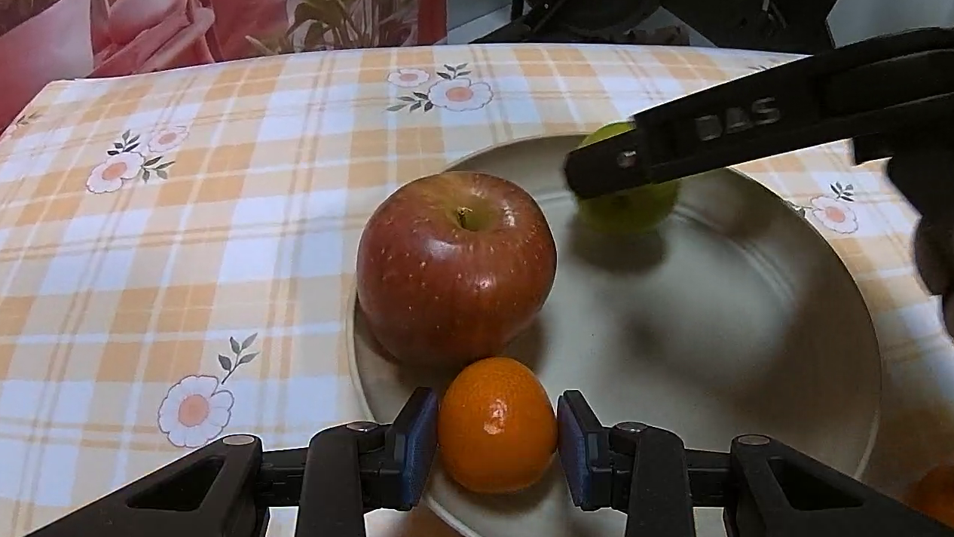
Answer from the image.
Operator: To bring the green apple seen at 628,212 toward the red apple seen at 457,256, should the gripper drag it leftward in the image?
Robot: Yes.
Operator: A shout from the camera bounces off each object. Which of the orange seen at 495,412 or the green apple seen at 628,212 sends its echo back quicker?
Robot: The orange.
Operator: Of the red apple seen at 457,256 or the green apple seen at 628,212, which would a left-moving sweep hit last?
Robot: The red apple.
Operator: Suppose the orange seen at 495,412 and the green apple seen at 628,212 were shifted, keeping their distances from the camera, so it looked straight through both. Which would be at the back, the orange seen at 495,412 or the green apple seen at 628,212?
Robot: The green apple.
